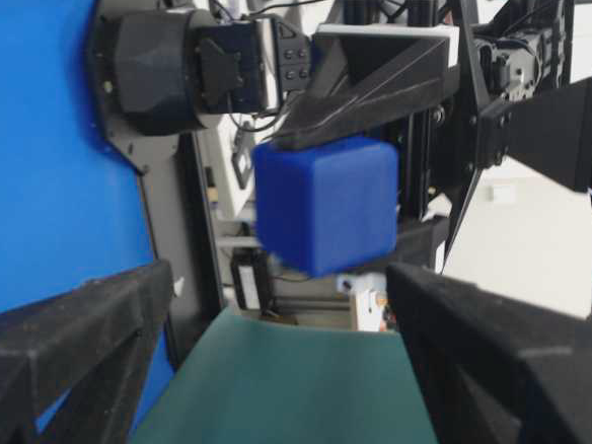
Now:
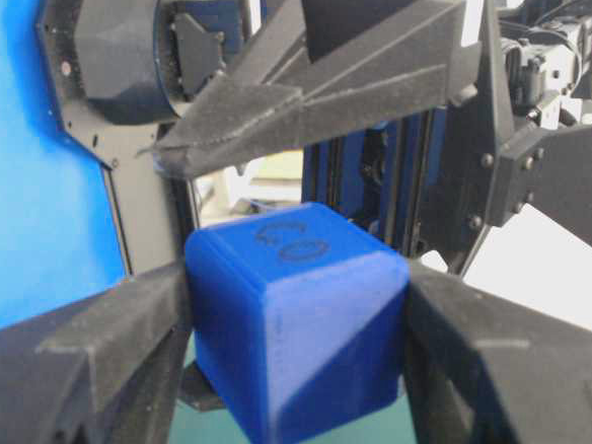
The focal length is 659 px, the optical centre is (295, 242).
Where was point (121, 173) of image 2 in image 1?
[150, 178]
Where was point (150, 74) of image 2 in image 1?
[179, 90]
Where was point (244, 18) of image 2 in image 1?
[258, 40]
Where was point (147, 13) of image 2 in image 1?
[176, 38]
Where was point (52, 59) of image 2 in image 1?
[97, 79]
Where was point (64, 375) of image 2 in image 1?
on the gripper
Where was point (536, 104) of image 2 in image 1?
[505, 88]
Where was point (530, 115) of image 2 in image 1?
[501, 95]
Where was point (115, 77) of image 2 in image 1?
[148, 93]
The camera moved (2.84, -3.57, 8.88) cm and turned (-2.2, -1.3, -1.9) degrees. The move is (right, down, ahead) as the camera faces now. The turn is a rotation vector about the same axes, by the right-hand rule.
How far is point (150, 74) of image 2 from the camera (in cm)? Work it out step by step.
In image 1: (179, 90)
Lens distortion: small
Without the rotation = (179, 90) rotated by (2.2, 1.3, 1.9) degrees = (199, 60)
Shift in x = 199 − 150 = 49 px
Pixels from centre = 199 − 295 = -96 px
Depth = (focal length × move right − pixels from centre × move ahead) / shift = (659 × 2.84 − (-96) × 8.88) / 49 = (1871.56 − (-852.48)) / 49 = 2724.04 / 49 = 55.6 cm
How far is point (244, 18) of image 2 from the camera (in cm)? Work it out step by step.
In image 1: (258, 40)
Lens distortion: small
Without the rotation = (258, 40) rotated by (2.2, 1.3, 1.9) degrees = (280, 11)
Shift in x = 280 − 244 = 36 px
Pixels from centre = 280 − 295 = -15 px
Depth = (focal length × move right − pixels from centre × move ahead) / shift = (659 × 2.84 − (-15) × 8.88) / 36 = (1871.56 − (-133.2)) / 36 = 2004.76 / 36 = 55.7 cm
